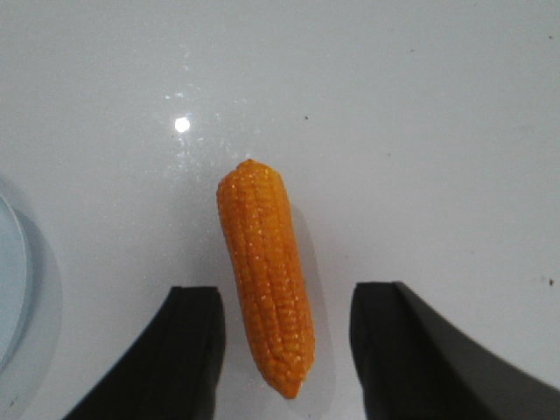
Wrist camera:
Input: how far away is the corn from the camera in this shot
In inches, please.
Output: approximately 9.6 in
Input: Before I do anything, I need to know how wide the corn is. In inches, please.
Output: approximately 1.5 in
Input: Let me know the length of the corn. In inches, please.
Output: approximately 5.4 in
